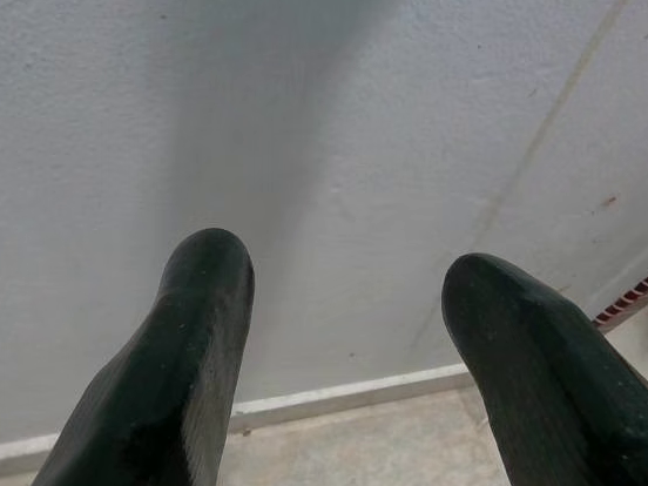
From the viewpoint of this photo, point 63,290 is 363 millimeters away.
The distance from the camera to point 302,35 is 245 millimeters.
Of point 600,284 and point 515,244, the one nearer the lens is point 515,244.
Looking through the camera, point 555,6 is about 271 millimeters away.
